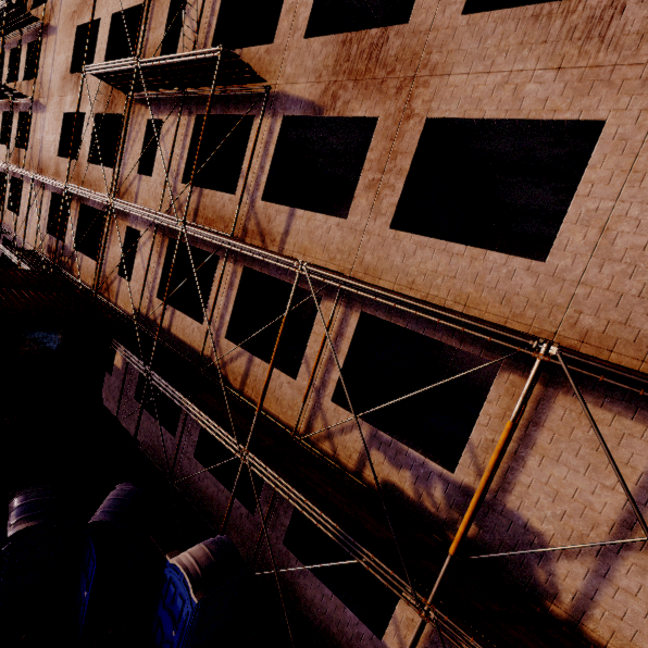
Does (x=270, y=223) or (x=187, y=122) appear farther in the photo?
(x=187, y=122)

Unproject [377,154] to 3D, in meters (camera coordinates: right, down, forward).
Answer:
(1.14, -3.60, 7.54)

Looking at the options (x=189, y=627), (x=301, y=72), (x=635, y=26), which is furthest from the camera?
(x=301, y=72)

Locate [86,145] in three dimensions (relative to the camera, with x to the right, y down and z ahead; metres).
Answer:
(-11.02, -8.28, 16.11)

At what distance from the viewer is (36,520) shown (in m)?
6.32

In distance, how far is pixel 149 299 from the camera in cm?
1257

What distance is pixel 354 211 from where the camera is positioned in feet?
25.6

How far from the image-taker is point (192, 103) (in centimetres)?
1142

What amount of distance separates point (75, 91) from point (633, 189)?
22455mm

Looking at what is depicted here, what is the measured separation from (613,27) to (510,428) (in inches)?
243

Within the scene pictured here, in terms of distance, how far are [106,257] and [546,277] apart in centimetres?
1577

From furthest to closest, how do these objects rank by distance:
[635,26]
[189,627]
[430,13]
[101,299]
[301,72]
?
[101,299]
[301,72]
[430,13]
[189,627]
[635,26]

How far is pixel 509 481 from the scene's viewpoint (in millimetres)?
5885

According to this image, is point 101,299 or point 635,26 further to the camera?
point 101,299

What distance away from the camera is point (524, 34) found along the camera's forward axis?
238 inches

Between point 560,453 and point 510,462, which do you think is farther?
point 510,462

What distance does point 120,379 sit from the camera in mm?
13619

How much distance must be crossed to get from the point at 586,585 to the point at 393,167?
25.9ft

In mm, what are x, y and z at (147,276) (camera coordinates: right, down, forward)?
(-6496, -1728, 12701)

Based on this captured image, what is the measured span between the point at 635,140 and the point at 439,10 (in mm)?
4439

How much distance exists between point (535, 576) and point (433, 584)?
181 cm

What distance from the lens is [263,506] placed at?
903 cm

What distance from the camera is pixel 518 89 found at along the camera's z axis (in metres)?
6.07
